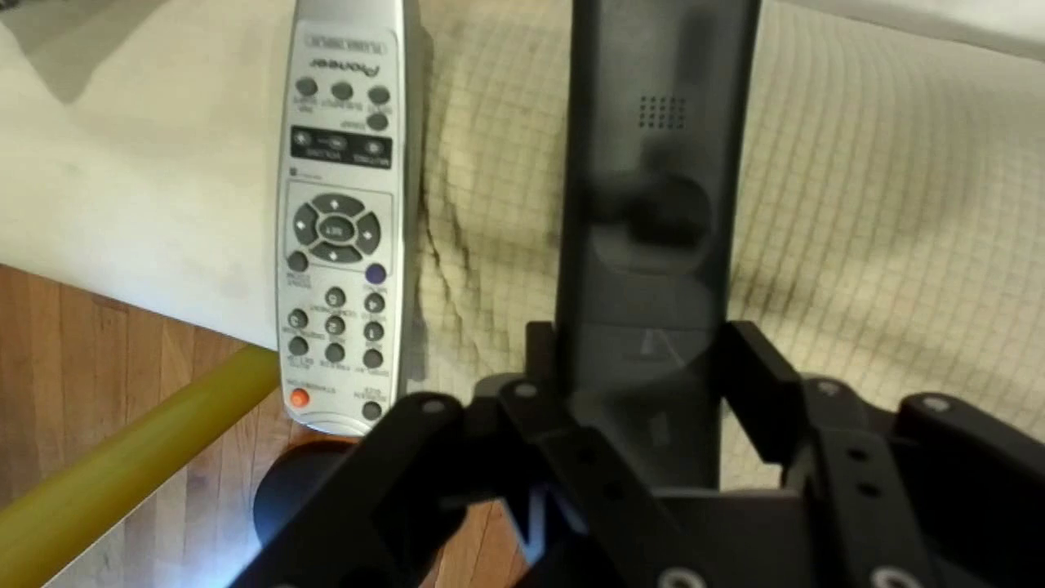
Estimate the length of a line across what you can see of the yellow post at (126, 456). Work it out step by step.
Physical size ≈ 6.2 cm
Edge pixels: (110, 437), (154, 491)
Size in pixels = sqrt((154 - 110)^2 + (491 - 437)^2) = 70 px
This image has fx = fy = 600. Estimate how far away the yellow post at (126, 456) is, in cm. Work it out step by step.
Depth = focal length * physical size / size in pixels = 600 * 6.2 / 70 = 53.1 cm
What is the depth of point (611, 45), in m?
0.156
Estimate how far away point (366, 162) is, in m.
0.197
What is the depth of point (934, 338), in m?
0.204
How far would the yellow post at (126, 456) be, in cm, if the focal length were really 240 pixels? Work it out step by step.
Depth = focal length * physical size / size in pixels = 240 * 6.2 / 70 = 21.3 cm
